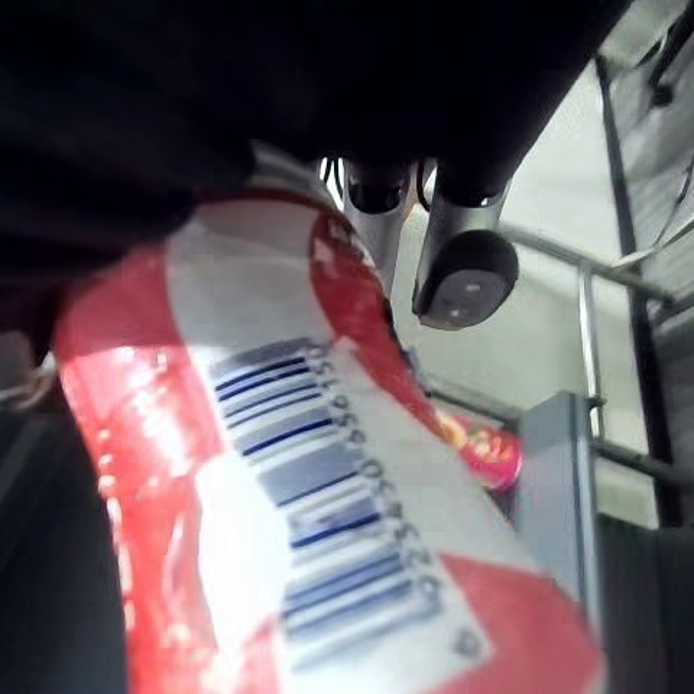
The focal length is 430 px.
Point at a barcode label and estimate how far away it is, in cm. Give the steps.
Pixel: (366, 581)
Endpoints: (282, 343), (371, 640)
Span in pixels = √((371 − 282)² + (640 − 343)²) = 310 px
Physical span ≈ 3.7 cm
Depth = focal length × physical span / span in pixels = 430 × 3.7 / 310 = 5.1 cm
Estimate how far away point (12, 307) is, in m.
0.064
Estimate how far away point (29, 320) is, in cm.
6.9
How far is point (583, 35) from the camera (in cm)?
6.0
